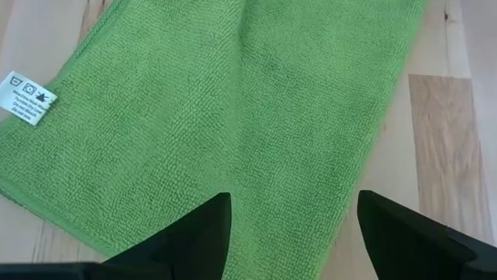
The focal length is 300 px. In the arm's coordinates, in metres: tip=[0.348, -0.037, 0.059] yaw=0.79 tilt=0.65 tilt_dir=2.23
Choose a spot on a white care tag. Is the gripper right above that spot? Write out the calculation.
White care tag: at (23, 97)
Going straight down, the gripper lands at: (274, 218)
Offset right in the picture ≈ -0.146 m
Offset up in the picture ≈ 0.068 m
Picture right, in the arm's axes = (cos(yaw), sin(yaw)) = (cos(0.79), sin(0.79)) = (0.704, 0.710)
Picture up, in the arm's axes = (-sin(yaw), cos(yaw)) = (-0.710, 0.704)
Move = offset right × picture right + offset up × picture up = -0.146 × (0.704, 0.710) + 0.068 × (-0.710, 0.704) = (-0.151, -0.056) m
New position = tip + move = (0.348, -0.037) + (-0.151, -0.056) = (0.197, -0.093) m
Distance to move = √((-0.151)² + (-0.056)²) = 0.161 m
Lined up (within 0.02 m)? 0.161 ≥ 0.02, so no
